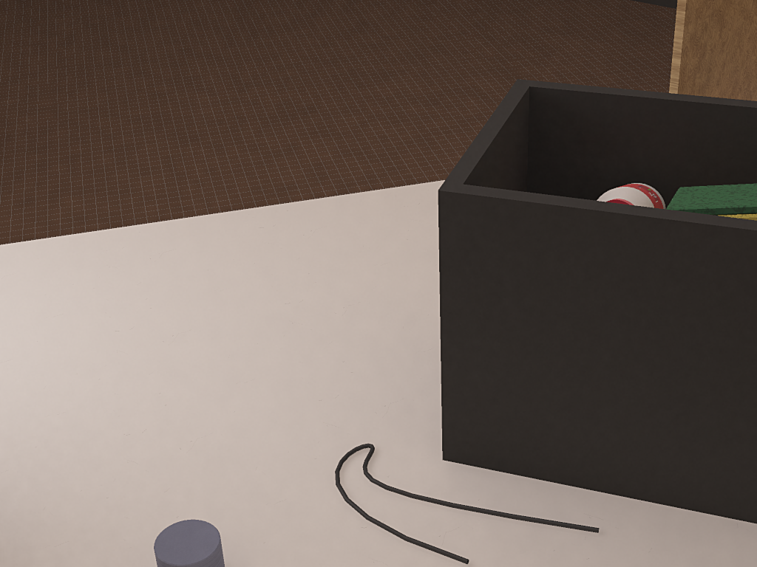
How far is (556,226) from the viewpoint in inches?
28.48

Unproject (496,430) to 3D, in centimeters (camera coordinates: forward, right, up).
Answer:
(82.2, 8.3, -10.4)

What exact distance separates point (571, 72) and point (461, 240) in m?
2.651

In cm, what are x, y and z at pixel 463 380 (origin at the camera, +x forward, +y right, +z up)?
(81.0, 5.9, -6.7)

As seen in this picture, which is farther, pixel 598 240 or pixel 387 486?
pixel 387 486

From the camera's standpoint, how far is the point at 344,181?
2.749 meters

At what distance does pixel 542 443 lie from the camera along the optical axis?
32.00 inches

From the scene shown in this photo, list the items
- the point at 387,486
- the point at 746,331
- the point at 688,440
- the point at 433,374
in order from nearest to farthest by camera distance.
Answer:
the point at 746,331
the point at 688,440
the point at 387,486
the point at 433,374

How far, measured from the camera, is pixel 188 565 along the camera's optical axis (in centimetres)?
72.3

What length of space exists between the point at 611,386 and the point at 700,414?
0.059 meters

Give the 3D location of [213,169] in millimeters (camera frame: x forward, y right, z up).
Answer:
(2839, -402, 278)

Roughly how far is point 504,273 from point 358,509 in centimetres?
19.6

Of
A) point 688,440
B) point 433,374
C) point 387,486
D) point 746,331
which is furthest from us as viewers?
point 433,374

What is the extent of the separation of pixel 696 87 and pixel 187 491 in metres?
0.571

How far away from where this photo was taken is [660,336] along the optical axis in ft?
2.417

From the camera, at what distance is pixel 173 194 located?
2729 mm

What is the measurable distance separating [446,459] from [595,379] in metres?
0.140

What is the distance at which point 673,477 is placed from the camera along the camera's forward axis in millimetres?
788

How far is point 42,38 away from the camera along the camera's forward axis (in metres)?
3.749

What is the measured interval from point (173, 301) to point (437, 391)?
0.278m

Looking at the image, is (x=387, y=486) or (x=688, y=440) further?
(x=387, y=486)

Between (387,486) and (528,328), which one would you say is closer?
(528,328)

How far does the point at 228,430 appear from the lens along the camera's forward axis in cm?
89.4
